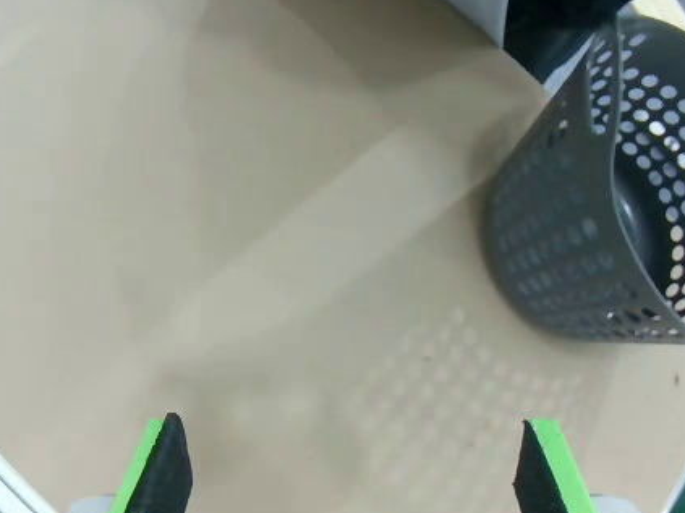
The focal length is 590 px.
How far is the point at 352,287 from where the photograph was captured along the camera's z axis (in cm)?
47.4

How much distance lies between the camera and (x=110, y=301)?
1.413 ft

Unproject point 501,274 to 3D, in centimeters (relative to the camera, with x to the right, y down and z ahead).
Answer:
(13.4, 1.5, 48.9)

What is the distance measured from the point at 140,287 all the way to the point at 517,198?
0.967ft

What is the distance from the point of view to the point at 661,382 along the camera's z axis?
52.1 centimetres

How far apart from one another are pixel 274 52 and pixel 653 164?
37.3cm

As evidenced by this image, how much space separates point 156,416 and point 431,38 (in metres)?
0.427

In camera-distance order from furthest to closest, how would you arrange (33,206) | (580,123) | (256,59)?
(256,59), (33,206), (580,123)

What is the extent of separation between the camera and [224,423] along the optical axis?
42.8 cm

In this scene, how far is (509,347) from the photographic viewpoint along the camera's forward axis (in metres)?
0.492

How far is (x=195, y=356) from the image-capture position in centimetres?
43.5

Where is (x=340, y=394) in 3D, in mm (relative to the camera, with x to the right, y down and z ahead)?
(-2, 107, 452)

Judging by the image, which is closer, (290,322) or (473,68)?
(290,322)

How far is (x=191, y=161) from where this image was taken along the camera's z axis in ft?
1.544

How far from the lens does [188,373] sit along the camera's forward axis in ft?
1.415

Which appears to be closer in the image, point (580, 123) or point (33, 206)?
point (580, 123)

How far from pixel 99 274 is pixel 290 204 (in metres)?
0.164

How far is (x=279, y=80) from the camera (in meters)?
0.505

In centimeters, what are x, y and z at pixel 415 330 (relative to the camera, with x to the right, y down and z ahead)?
(5.9, 6.1, 47.7)

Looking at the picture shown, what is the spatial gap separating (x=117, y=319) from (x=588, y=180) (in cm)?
34.5

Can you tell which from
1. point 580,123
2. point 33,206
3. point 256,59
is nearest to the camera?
point 580,123

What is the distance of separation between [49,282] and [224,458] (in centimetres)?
19.3

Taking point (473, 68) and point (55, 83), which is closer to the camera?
point (55, 83)
